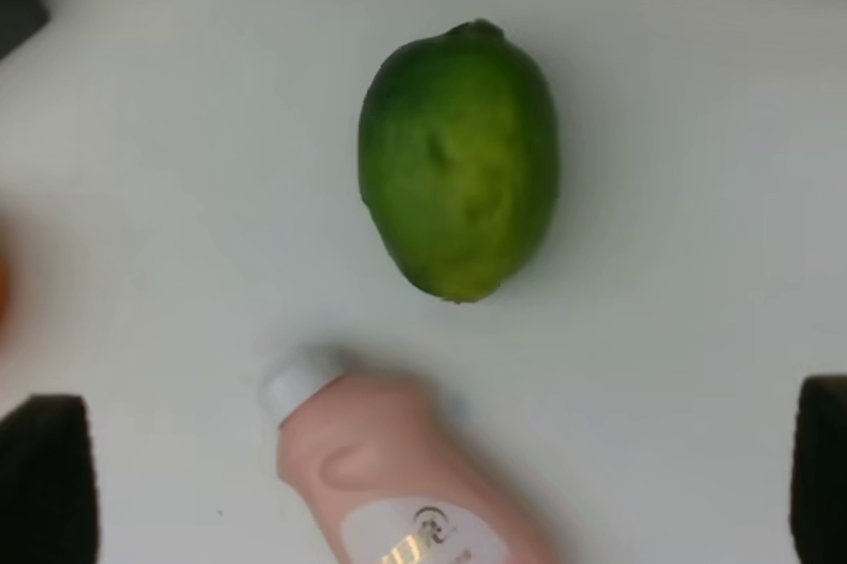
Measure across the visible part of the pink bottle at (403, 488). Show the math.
Real size ≈ 4.8 cm
Edges: (332, 546), (455, 446)
Size in the image = √((455 - 332)² + (546 - 446)²) = 159 px
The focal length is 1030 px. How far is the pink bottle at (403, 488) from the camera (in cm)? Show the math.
Depth = focal length · real size / size in the image = 1030 · 4.8 / 159 = 31.1 cm
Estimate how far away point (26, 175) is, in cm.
38.6
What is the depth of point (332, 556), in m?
0.35
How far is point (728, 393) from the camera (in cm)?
34.1
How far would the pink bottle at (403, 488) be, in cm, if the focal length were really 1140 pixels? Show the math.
Depth = focal length · real size / size in the image = 1140 · 4.8 / 159 = 34.4 cm
